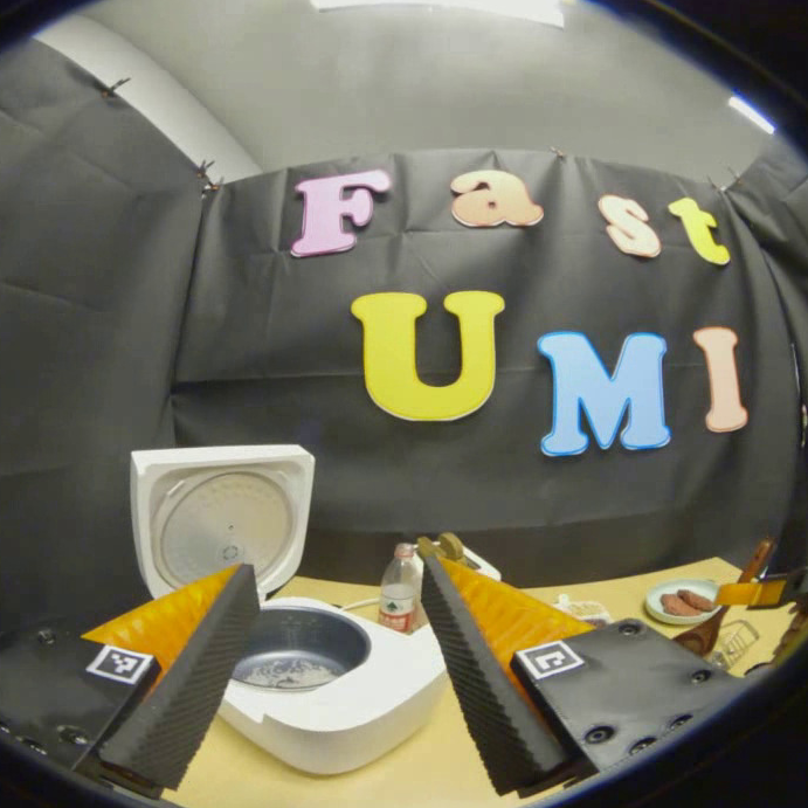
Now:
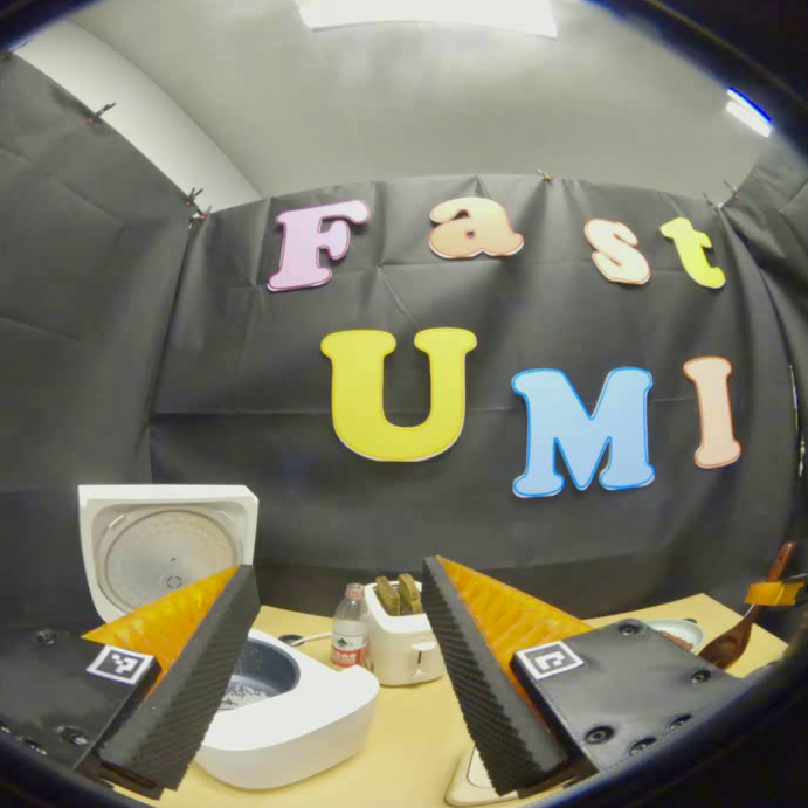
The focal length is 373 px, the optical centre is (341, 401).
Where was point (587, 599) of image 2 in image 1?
[610, 559]
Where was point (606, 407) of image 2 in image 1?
[625, 370]
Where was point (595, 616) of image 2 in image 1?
[619, 573]
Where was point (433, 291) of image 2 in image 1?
[459, 257]
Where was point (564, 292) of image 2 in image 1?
[582, 261]
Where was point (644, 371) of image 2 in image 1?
[659, 337]
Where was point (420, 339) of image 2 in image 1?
[450, 302]
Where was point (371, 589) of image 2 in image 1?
[415, 551]
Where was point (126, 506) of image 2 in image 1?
[186, 471]
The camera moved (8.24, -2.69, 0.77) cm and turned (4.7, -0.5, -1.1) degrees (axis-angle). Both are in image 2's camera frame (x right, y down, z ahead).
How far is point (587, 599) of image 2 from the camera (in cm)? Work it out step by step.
Match in image 1: (610, 559)
Lens distortion: too large to triangulate
Estimated depth ≈ 57.6 cm
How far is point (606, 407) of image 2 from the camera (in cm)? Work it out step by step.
Match in image 1: (625, 370)
Lens distortion: too large to triangulate
Estimated depth ≈ 67.0 cm
